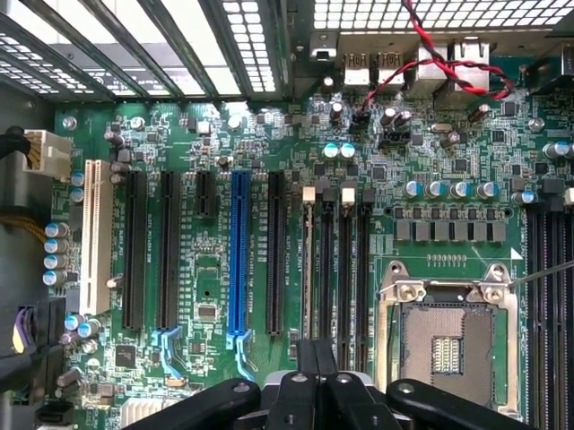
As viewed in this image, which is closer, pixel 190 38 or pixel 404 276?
pixel 190 38

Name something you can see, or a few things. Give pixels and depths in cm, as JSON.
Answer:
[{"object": "board", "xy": [215, 375], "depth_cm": 20.1}]

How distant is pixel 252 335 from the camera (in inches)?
7.93

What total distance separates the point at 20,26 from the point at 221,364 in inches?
7.24

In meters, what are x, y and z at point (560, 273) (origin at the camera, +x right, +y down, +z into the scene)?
(0.150, 0.030, 0.191)

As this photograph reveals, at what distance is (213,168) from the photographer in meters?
0.207

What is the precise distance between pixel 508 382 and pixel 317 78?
20.1 centimetres

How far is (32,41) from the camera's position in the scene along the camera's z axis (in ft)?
0.479

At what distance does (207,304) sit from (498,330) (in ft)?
0.537

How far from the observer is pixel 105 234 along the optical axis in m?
0.199

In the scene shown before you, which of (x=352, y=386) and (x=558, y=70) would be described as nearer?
(x=352, y=386)

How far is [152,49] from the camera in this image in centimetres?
15.4

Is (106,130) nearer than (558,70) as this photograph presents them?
No

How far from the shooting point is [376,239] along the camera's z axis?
200 mm

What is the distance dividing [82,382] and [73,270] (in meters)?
0.067

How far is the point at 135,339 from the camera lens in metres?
0.205

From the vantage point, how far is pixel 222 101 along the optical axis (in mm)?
208

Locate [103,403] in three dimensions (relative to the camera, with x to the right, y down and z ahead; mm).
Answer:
(-107, 108, 204)
